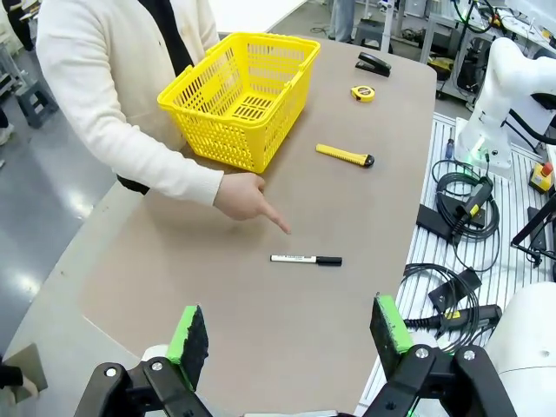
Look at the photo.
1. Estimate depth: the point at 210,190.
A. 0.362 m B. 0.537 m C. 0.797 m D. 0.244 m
B. 0.537 m
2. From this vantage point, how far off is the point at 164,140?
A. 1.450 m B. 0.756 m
B. 0.756 m
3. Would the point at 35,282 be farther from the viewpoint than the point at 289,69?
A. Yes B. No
A. Yes
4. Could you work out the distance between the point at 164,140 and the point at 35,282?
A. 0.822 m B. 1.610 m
B. 1.610 m
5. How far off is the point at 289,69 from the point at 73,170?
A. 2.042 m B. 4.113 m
A. 2.042 m
